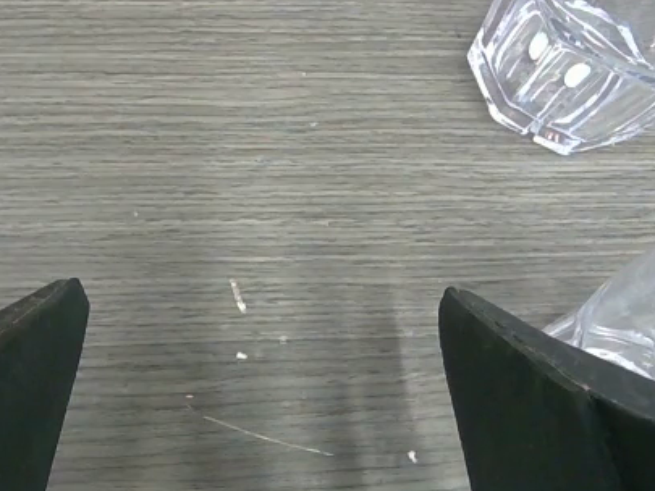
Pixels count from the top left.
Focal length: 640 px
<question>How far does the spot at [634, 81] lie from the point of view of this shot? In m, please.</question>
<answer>Roughly 0.18 meters from the viewpoint.</answer>
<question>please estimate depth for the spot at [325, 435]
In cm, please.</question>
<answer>Its depth is about 18 centimeters.</answer>
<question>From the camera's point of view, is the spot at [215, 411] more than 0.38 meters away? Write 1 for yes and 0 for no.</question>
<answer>0</answer>
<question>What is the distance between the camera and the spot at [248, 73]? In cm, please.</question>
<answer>The camera is 21 centimeters from the spot at [248, 73].</answer>
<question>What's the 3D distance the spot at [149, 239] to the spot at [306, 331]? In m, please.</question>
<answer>~0.05 meters</answer>
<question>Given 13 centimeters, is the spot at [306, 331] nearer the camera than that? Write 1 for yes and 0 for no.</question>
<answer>0</answer>
